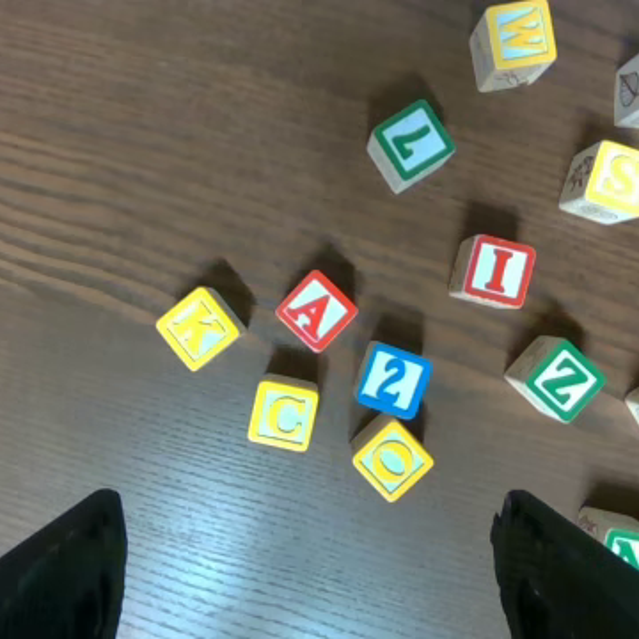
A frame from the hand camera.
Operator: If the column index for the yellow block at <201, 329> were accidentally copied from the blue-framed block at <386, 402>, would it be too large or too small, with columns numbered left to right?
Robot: too large
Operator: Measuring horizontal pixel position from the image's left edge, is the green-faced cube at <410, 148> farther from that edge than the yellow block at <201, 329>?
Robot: yes
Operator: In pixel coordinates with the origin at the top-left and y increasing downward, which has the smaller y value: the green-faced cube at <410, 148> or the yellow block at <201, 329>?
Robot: the green-faced cube
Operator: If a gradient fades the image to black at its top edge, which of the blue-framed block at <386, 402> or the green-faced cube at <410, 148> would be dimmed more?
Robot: the green-faced cube
